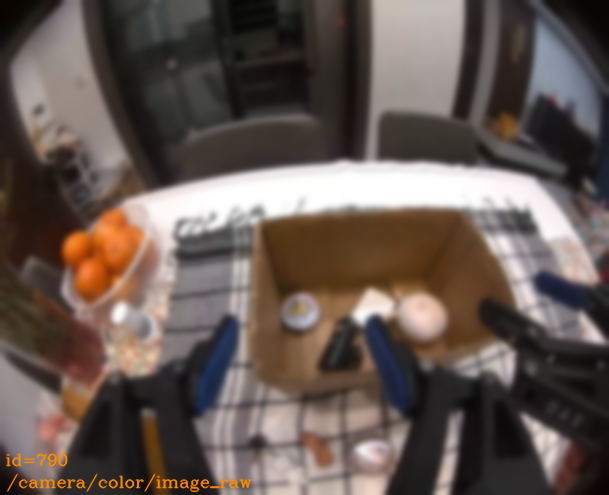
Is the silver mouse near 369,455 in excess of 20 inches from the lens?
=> nope
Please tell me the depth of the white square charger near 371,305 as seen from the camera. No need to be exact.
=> 11 inches
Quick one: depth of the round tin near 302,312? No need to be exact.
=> 11 inches
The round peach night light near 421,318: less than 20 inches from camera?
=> yep
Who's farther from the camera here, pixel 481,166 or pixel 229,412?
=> pixel 481,166
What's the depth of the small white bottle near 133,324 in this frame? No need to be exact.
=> 11 inches
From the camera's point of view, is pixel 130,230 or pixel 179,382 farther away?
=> pixel 130,230
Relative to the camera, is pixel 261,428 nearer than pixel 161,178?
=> yep
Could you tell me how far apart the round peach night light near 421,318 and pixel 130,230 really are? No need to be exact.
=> 20 inches
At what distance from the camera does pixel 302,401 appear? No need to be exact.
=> 10 inches
